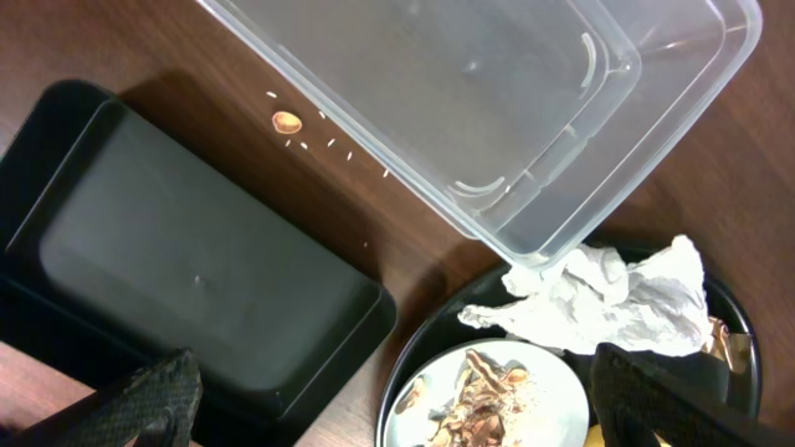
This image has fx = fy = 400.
[request] To push the plate seen at 559,428 aside, should the gripper travel along the left or right part of the frame? Answer in JSON.
[reply] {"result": "right"}
[request] Relative to the shallow black rectangular tray seen at 83,137, is the camera's pointing error a rightward one? Answer in JSON.
[reply] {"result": "yes"}
